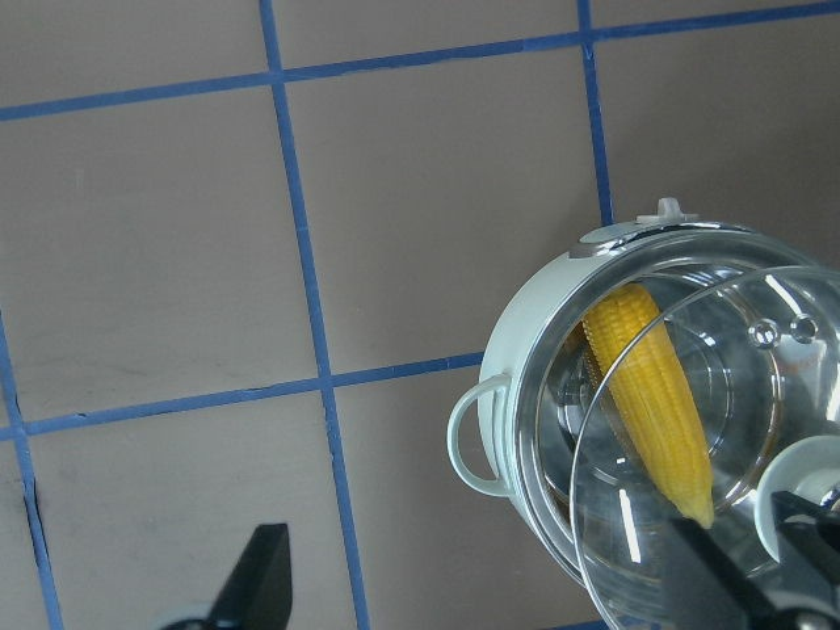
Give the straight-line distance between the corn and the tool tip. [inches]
10.7

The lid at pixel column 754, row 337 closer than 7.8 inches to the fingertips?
no

